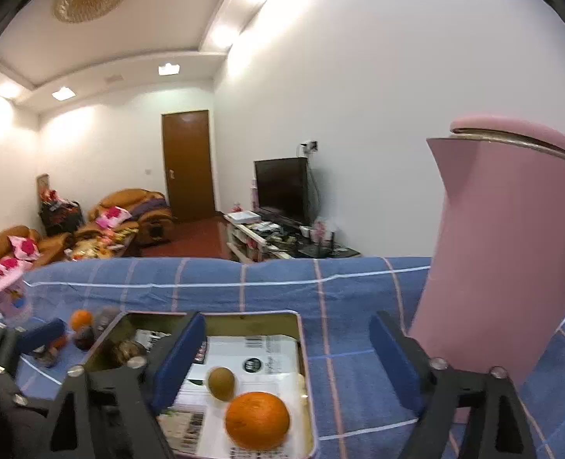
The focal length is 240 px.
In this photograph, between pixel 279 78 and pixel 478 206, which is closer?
pixel 478 206

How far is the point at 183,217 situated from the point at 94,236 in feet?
5.93

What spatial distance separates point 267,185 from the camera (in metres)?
1.96

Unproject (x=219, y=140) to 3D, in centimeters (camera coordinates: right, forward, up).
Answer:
(-108.5, 383.5, 154.3)

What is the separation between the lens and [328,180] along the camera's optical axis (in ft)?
4.88

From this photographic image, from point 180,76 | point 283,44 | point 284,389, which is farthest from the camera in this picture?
point 180,76

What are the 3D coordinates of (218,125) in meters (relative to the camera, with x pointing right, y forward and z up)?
(-1.113, 3.781, 1.828)

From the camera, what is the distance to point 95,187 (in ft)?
10.48

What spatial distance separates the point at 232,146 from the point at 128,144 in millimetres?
2047

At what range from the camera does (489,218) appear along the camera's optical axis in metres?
0.09

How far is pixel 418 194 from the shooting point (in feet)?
3.04

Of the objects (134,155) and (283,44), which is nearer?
(283,44)

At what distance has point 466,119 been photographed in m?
0.10

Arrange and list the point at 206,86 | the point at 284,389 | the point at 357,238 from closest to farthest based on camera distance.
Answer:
the point at 284,389, the point at 357,238, the point at 206,86

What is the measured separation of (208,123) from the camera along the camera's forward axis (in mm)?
4027

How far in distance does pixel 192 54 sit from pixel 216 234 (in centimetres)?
285.8

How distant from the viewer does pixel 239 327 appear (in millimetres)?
228

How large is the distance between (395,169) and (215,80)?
13.340ft

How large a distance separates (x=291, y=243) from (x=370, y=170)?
63.1cm

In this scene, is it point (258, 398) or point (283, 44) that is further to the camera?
point (283, 44)

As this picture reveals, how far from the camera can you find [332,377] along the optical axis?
18.5 centimetres

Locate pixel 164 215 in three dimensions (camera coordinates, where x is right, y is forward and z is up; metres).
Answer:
(-1.631, 3.026, 0.222)

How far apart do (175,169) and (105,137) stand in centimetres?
153.7
